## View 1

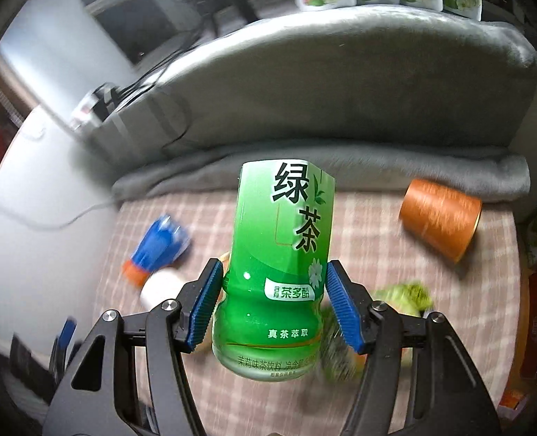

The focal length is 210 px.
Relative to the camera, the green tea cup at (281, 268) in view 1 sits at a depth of 0.095 metres.
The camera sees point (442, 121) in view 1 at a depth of 0.164 metres.
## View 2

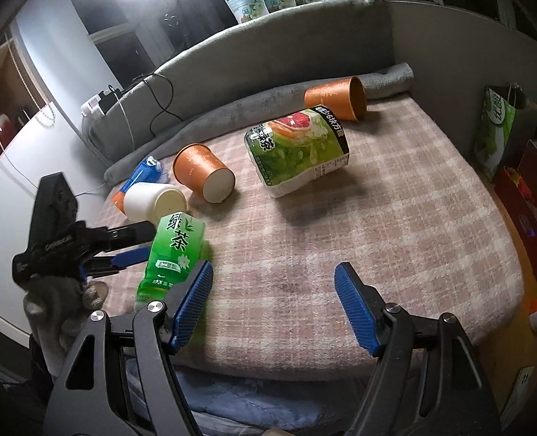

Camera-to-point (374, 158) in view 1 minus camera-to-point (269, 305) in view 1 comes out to 0.115 metres.
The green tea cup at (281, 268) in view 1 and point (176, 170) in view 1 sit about 0.324 metres from each other.
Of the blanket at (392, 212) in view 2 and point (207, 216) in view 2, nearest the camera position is the blanket at (392, 212) in view 2.
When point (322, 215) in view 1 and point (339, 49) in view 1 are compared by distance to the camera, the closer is point (322, 215) in view 1.
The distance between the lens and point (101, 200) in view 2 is 0.548 metres.
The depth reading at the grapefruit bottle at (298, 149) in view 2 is 0.195 metres.
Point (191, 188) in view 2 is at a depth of 0.278 metres.
